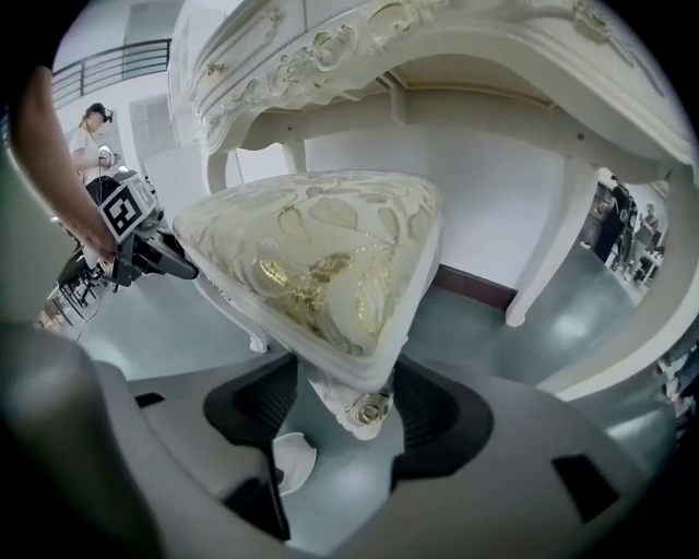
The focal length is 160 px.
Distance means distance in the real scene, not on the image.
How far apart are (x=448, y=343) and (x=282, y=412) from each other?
520mm

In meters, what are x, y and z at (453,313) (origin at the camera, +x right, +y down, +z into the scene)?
(0.378, 0.127, 0.514)

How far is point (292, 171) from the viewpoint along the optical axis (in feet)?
1.992

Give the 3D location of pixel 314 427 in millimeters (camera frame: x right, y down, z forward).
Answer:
(-80, 367, 318)

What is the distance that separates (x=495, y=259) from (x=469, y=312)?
207mm

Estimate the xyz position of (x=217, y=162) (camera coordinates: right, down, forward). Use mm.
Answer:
(-371, -335, 343)

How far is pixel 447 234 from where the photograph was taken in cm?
49.0

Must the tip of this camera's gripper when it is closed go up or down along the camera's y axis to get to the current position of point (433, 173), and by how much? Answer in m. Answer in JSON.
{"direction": "up", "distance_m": 0.366}

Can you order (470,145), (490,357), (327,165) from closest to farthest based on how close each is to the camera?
1. (470,145)
2. (490,357)
3. (327,165)

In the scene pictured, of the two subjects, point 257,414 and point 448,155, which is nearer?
point 257,414

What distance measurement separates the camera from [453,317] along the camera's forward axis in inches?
19.80

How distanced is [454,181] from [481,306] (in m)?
0.452

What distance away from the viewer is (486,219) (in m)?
0.388

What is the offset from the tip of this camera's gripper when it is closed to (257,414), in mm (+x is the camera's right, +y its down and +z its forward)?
(-32, 6, -52)

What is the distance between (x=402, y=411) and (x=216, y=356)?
609 millimetres

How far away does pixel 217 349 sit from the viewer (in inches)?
17.59

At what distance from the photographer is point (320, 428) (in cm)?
31.6

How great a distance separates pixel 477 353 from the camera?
39.6 cm

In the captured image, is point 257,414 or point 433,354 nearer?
point 257,414

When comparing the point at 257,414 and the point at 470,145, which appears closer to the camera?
the point at 257,414

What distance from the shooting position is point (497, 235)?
0.388m

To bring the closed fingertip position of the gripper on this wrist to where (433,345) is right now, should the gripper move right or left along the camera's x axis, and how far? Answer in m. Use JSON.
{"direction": "right", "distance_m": 0.267}

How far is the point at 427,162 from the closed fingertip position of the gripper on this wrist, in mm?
549

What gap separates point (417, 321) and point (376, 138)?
24.18 inches

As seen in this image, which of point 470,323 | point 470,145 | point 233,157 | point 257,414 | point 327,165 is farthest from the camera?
point 233,157

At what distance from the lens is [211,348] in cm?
44.8

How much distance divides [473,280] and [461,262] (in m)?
0.082
